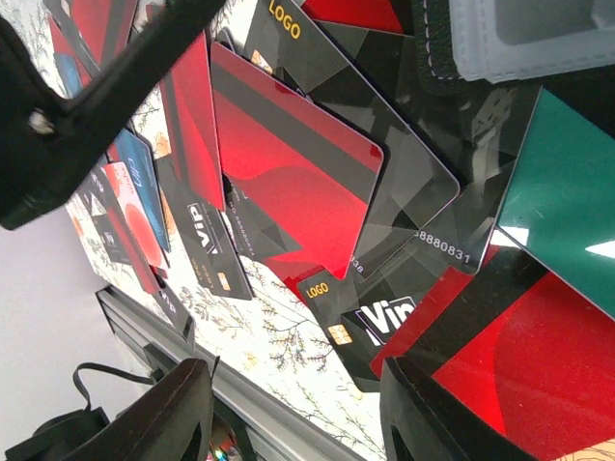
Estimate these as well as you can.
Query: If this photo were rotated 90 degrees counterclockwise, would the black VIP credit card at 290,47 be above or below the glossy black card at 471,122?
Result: below
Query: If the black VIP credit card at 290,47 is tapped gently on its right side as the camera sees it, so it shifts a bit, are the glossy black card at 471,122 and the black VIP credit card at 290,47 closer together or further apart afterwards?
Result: further apart
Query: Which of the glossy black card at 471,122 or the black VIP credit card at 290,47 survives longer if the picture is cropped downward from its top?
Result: the glossy black card
